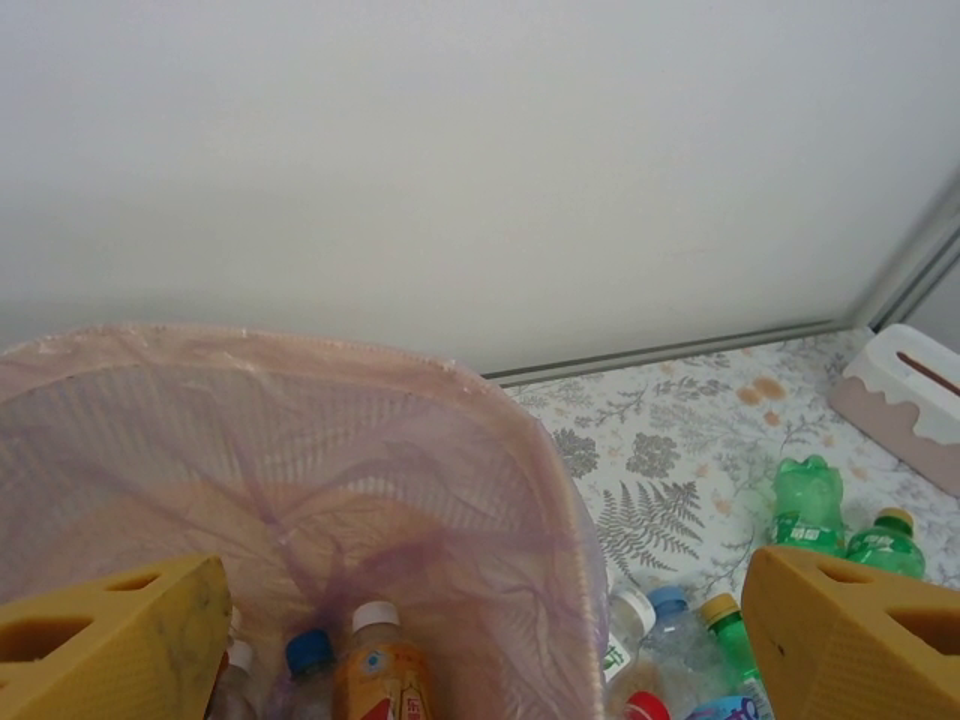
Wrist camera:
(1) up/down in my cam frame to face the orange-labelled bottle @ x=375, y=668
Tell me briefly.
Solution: Direction: down.
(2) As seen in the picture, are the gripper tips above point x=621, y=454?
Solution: No.
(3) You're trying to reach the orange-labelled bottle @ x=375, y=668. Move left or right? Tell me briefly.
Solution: Left for the orange-labelled bottle @ x=375, y=668.
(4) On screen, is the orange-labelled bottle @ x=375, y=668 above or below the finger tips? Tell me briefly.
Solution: The orange-labelled bottle @ x=375, y=668 appears below the finger tips in the picture.
